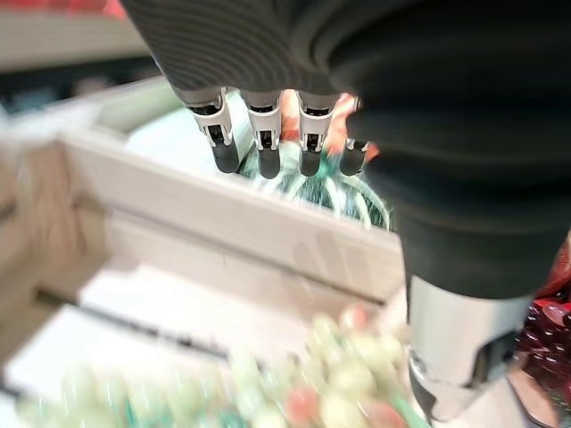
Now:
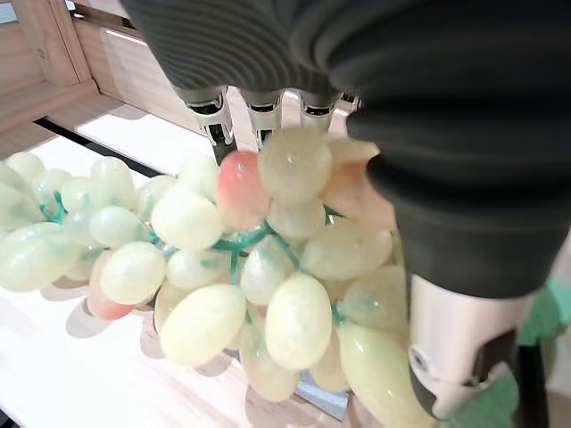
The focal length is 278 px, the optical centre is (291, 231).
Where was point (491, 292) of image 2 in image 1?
on the gripper
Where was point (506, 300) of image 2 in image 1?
on the gripper
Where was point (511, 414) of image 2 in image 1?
out of view
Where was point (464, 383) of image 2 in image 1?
on the gripper
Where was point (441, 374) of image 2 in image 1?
on the gripper
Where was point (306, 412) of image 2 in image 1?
out of view
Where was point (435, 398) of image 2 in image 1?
on the gripper
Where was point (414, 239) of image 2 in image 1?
on the gripper
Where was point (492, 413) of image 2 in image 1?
out of view
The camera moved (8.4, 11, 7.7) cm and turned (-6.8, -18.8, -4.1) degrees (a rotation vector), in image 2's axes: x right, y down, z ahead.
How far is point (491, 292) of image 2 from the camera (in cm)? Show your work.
In image 1: it moves with the camera, so can't triangulate
Estimated depth ~ 6.0 cm
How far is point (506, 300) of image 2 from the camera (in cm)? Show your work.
In image 1: it moves with the camera, so can't triangulate
Estimated depth ~ 6.1 cm
